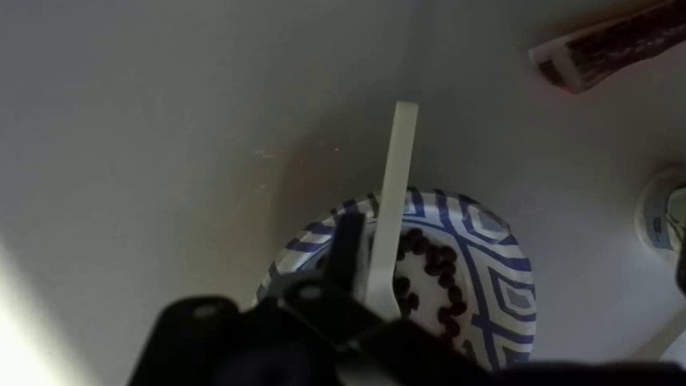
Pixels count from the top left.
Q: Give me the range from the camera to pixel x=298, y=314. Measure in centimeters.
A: 11.1cm
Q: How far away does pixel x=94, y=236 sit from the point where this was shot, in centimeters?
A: 28.7cm
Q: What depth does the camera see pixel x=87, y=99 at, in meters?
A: 0.274m
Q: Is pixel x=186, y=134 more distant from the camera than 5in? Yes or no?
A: yes
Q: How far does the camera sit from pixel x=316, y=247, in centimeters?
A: 26.8cm
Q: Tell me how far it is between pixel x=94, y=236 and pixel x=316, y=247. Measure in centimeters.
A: 10.4cm
